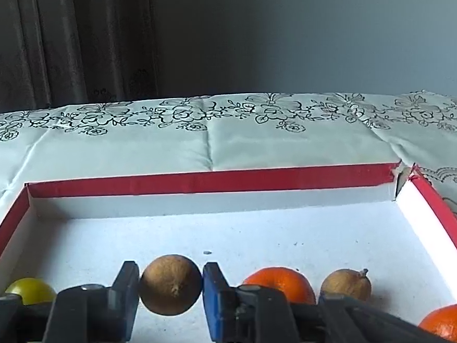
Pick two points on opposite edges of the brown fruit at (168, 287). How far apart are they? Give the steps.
True size ≈ 2.2 cm
Opposite edges: (156, 313), (184, 257)
Apparent size = √((184 − 156)² + (313 − 257)²) = 63 px
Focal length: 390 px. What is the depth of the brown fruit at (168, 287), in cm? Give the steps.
Distance = focal length × true size / apparent size = 390 × 2.2 / 63 = 13.6 cm
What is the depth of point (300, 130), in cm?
43.5
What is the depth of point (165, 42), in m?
1.191
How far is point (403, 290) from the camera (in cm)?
21.2
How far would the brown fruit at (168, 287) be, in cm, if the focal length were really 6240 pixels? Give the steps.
Distance = focal length × true size / apparent size = 6240 × 2.2 / 63 = 217.9 cm
